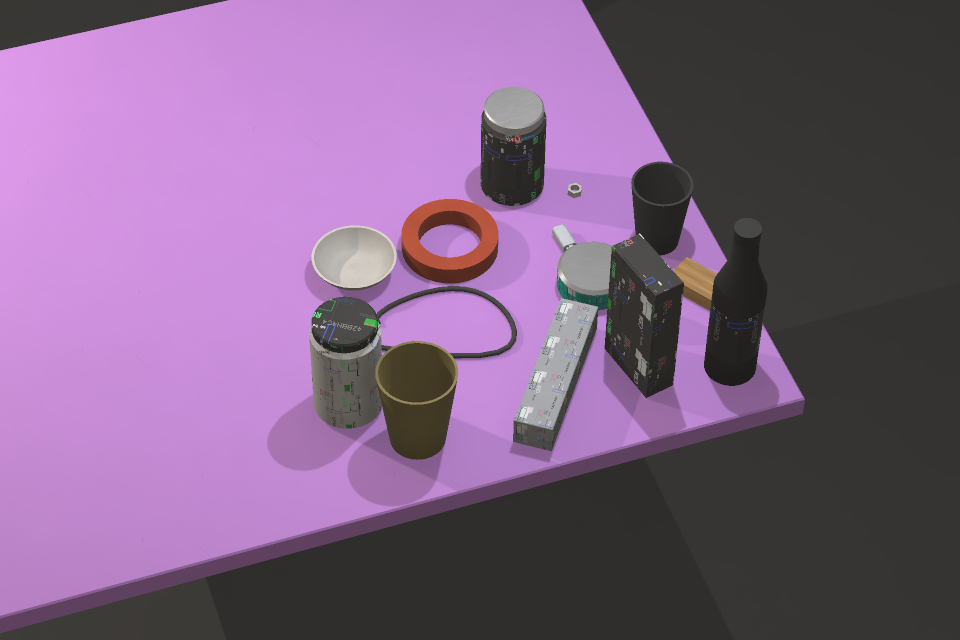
How far off is the bowl near (x=354, y=257) from whoever took this picture? Use a full sentence.
From the look of it, the bowl near (x=354, y=257) is 2.94 meters from the camera.
At what distance from the camera does the bottle near (x=737, y=310) appear? Use a full sentence.
The z-distance from the camera to the bottle near (x=737, y=310) is 2.73 meters.
nearer the camera? point (x=770, y=288) or the cup near (x=417, y=396)
Use a full sentence.
Of point (x=770, y=288) and the cup near (x=417, y=396), the camera is closer to the cup near (x=417, y=396).
Looking at this photo, what's the depth of point (x=571, y=331)? Tell me briefly.
The distance between the lens and point (x=571, y=331) is 2.82 meters.
Please report the distance between the lens and point (x=238, y=518). Tell me briefly.
The distance between the lens and point (x=238, y=518) is 2.70 meters.
I want to know how far point (x=449, y=281) is from the camera. Tell me briefly.
The photo places point (x=449, y=281) at a depth of 2.92 meters.
I'm wondering how far the bottle near (x=737, y=310) is from point (x=340, y=254). Use a full sentence.
Taking depth into account, point (x=340, y=254) and the bottle near (x=737, y=310) are 0.50 meters apart.
